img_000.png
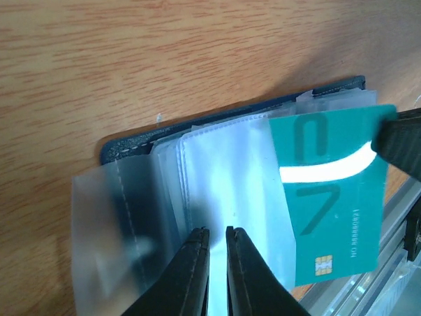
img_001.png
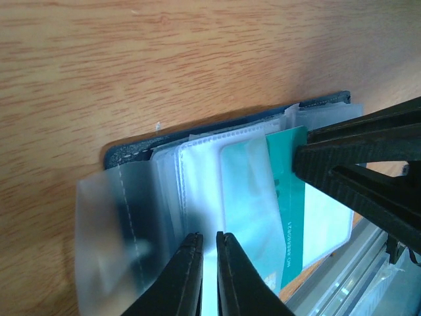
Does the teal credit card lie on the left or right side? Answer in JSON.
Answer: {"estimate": "right"}
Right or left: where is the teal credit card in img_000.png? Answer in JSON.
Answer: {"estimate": "right"}
